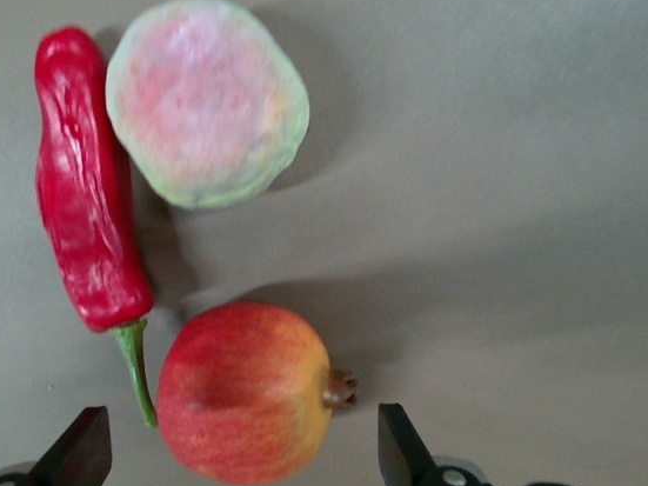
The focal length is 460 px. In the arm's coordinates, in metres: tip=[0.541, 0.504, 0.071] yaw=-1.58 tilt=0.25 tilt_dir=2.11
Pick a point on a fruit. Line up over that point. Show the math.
Fruit: pixel (249, 393)
Spot straight below the gripper: (249, 402)
Gap right in the picture ≈ 0.000 m
Gap up in the picture ≈ 0.003 m
Picture right, in the arm's axes = (cos(yaw), sin(yaw)) = (cos(-1.58), sin(-1.58)) = (-0.009, -1.000)
Picture up, in the arm's axes = (-sin(yaw), cos(yaw)) = (1.000, -0.009)
Move = gap right × picture right + gap up × picture up = 0.000 × (-0.009, -1.000) + 0.003 × (1.000, -0.009) = (0.003, 0.000) m
Goal = tip + move = (0.541, 0.504) + (0.003, 0.000) = (0.544, 0.504) m
Length of the move = √(0.003² + 0.000²) = 0.003 m
Lined up before moving (within 0.02 m)? 0.003 < 0.02, so yes
